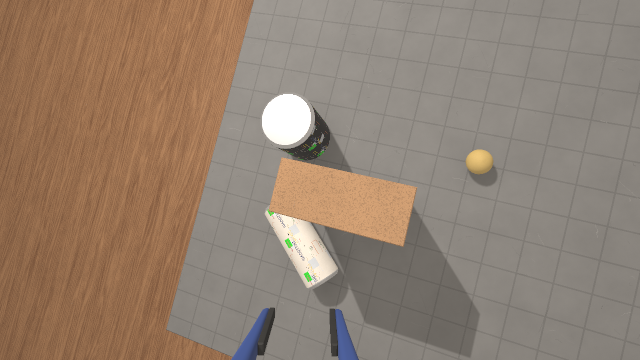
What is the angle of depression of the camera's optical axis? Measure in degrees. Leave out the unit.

76

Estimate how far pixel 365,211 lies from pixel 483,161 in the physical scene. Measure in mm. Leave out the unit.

230

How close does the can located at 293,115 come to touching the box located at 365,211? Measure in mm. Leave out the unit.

33

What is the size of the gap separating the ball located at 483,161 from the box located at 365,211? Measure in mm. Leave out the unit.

89

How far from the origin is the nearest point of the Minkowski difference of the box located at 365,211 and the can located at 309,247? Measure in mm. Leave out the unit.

13

